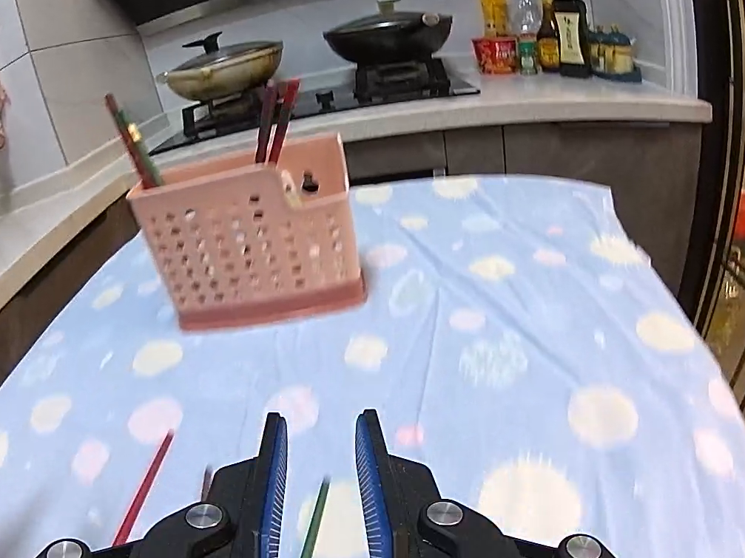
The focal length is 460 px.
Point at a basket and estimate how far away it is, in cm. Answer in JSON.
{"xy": [251, 243], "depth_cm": 37.9}
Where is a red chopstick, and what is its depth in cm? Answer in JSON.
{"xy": [152, 470], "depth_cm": 30.0}
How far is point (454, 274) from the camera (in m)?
0.423
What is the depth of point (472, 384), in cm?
30.7
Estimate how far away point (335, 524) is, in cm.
24.3
